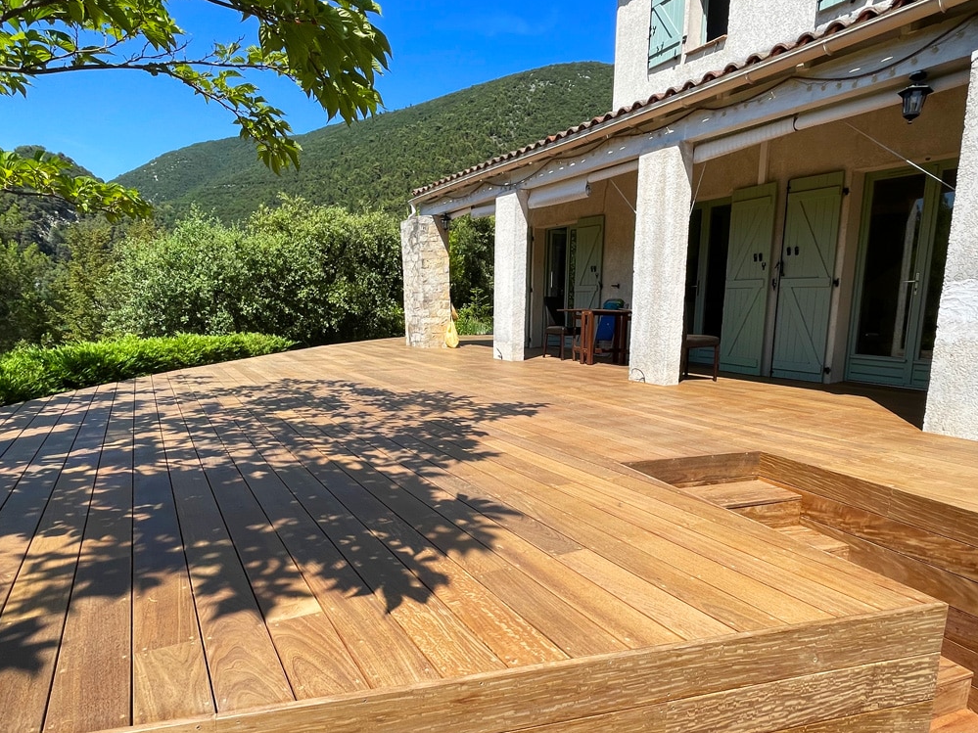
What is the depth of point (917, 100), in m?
3.543
